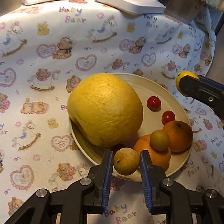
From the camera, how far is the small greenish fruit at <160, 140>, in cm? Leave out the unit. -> 15.5
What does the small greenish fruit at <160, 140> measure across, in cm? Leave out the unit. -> 2.2
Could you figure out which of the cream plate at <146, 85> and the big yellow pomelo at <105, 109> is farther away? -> cream plate
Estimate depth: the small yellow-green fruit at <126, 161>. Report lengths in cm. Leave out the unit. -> 10.9
